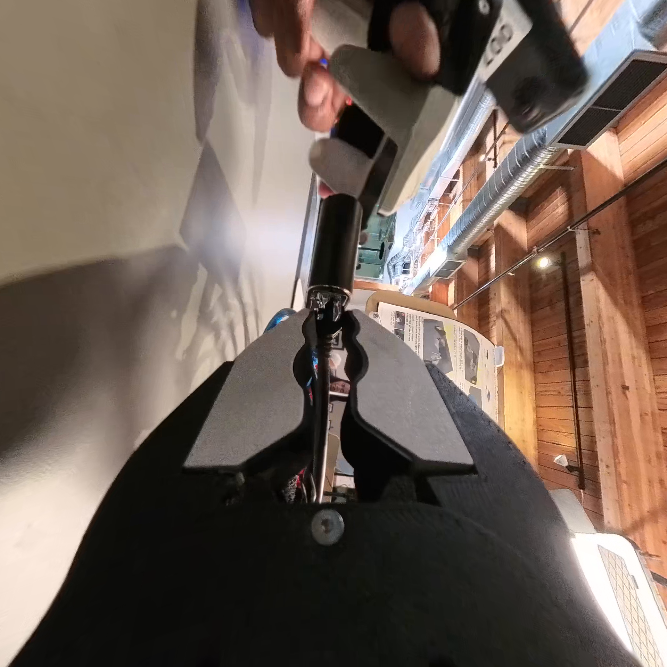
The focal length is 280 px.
| the switch seen at <334, 245> camera range | 13 centimetres |
| point <405, 189> to the switch seen at <334, 245> straight line | 4 centimetres |
| depth at point <566, 395> | 290 centimetres |
| more distant of point <167, 150> / point <339, 412> | point <339, 412> |
| point <405, 189> distance from viewpoint | 13 centimetres |
| more distant: point <242, 228> or point <626, 92> | point <626, 92> |
| distance from camera to point <208, 111> | 14 centimetres |
| real distance point <339, 412> to point <167, 150> | 211 centimetres |
